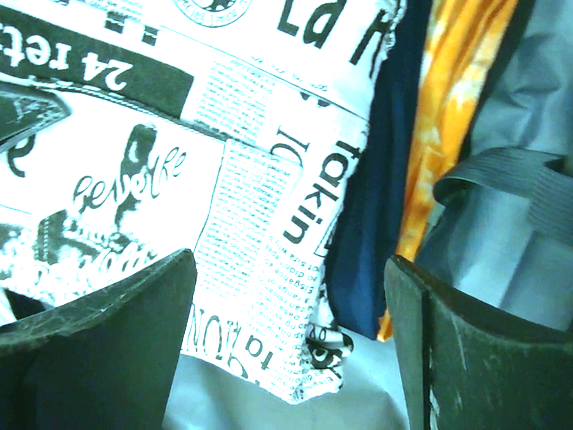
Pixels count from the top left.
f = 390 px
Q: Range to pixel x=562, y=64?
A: approximately 17.7 centimetres
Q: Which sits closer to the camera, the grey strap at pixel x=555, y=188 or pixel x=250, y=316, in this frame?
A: the grey strap at pixel x=555, y=188
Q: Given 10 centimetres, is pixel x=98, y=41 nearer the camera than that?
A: nope
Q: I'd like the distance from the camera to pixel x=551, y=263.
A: approximately 14.1 centimetres
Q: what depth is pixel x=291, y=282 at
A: approximately 19.0 centimetres
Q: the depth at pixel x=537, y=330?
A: approximately 7.0 centimetres
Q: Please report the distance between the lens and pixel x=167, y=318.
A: approximately 12.1 centimetres
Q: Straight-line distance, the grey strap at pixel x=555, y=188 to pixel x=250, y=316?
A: approximately 15.2 centimetres
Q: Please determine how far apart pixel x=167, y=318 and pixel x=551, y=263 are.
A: approximately 14.0 centimetres
